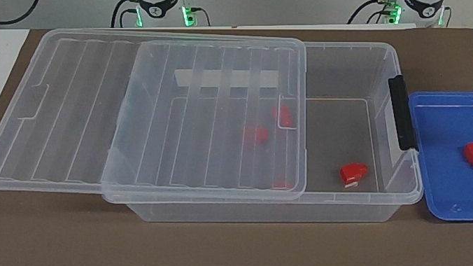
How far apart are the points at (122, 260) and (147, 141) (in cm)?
25.4
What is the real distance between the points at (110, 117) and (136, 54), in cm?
16.9
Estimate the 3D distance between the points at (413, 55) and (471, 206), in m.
0.45
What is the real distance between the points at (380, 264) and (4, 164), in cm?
72.9
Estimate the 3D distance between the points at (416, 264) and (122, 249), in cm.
59.3
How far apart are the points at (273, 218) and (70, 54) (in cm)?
56.3
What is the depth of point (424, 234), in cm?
90.0
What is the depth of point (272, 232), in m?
0.90
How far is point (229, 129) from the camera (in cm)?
83.1
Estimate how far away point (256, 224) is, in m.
0.90
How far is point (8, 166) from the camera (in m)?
0.77
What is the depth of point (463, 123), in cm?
105.7
